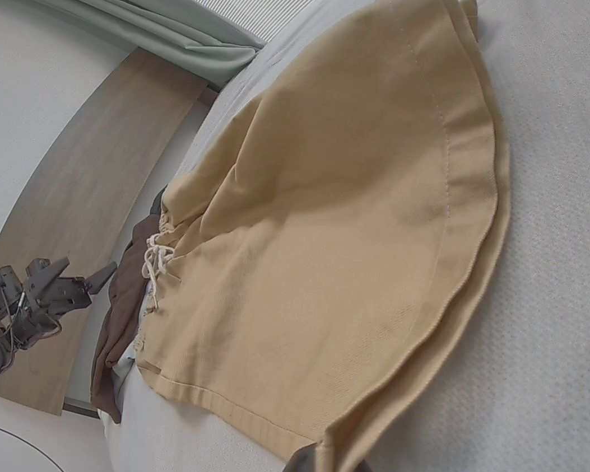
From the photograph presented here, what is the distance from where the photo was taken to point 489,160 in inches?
3.37

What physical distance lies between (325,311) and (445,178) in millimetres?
73

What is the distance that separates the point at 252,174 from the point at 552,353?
18.2 centimetres

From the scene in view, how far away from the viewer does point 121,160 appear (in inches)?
40.95

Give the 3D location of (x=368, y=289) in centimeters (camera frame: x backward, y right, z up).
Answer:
(-11.0, 2.9, -2.0)

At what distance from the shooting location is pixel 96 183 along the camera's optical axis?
3.146 feet

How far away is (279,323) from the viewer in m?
0.143

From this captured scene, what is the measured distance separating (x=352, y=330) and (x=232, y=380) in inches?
3.50

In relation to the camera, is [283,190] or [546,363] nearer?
[546,363]

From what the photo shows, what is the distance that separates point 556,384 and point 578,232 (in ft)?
0.143

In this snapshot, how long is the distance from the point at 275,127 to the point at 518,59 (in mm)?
125

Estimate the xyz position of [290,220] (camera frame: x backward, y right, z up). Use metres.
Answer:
(-0.187, -0.003, 0.010)

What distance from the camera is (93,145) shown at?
3.239 ft

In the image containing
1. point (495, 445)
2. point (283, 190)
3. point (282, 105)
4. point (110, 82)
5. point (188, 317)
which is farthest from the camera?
point (110, 82)

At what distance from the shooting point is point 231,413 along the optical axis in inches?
5.44

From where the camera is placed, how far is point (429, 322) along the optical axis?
3.06 inches

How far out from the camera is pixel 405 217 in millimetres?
112

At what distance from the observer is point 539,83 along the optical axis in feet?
0.293

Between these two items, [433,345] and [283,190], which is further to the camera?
[283,190]

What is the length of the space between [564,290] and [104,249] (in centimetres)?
112.0

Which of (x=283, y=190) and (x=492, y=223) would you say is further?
(x=283, y=190)

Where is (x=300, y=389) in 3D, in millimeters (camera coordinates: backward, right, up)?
(-109, 2, -63)

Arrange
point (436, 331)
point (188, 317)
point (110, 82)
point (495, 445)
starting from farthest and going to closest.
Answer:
point (110, 82) > point (188, 317) > point (436, 331) > point (495, 445)
